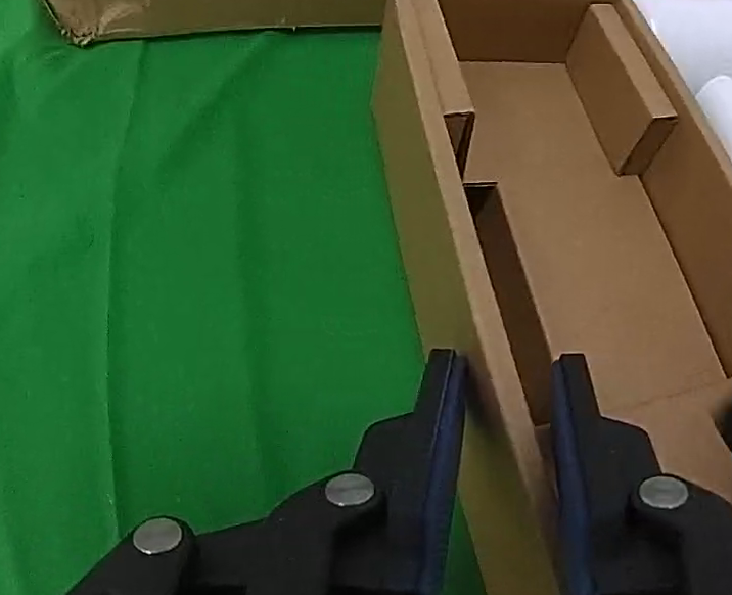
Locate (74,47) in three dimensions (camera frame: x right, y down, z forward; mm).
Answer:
(-119, -90, 213)

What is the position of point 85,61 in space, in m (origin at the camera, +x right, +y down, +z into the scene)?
(-0.111, -0.083, 0.210)

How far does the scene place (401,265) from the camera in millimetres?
186

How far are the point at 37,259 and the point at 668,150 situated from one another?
19.4 cm

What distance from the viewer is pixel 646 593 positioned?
65 millimetres

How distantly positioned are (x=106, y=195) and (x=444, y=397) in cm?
13.3

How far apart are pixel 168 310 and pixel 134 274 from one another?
0.016 meters

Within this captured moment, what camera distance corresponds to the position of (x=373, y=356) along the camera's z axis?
0.174m

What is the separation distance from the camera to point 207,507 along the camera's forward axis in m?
0.152

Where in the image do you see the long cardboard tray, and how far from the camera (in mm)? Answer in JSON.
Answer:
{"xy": [585, 202], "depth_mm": 171}

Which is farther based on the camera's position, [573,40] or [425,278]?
[573,40]

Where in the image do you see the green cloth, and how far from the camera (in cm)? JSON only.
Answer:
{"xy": [115, 213], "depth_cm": 18.6}

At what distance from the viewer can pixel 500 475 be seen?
11.6cm

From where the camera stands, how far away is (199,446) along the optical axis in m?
0.159

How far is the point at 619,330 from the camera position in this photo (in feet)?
0.505

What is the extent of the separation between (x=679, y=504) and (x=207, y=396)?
12.4 centimetres

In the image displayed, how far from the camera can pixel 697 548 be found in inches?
2.53

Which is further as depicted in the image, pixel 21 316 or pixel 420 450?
pixel 21 316

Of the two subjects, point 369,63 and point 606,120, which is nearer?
point 606,120
